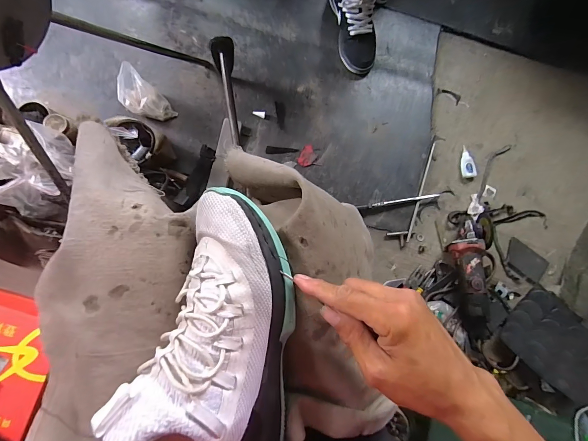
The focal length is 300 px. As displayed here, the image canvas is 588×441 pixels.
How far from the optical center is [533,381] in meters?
0.635

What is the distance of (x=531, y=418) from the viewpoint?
0.544m

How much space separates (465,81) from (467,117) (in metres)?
0.094

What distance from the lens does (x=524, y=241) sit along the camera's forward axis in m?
0.746

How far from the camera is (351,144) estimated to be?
77.1 cm

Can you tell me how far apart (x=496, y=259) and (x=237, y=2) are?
2.992ft

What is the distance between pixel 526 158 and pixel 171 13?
95.6 cm

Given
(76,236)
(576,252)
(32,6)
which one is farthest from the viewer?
(576,252)

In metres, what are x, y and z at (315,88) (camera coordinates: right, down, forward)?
(0.055, -0.336, 0.764)

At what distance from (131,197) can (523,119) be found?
921 millimetres

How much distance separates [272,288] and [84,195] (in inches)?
7.56

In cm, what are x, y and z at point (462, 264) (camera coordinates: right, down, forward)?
(39.3, 10.4, 69.8)

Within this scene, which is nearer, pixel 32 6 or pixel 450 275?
pixel 32 6

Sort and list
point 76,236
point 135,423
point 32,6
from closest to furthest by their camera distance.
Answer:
point 135,423, point 76,236, point 32,6

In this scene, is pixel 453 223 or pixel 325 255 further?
pixel 453 223

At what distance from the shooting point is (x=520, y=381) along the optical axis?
25.47 inches

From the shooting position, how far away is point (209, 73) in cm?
74.1

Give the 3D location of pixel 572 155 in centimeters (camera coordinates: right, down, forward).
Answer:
(67.4, -15.7, 72.4)

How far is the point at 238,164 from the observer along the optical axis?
365mm

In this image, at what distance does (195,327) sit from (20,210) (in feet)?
1.824

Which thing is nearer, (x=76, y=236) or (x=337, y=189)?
(x=76, y=236)

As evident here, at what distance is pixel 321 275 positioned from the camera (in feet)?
0.950

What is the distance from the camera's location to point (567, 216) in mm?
716
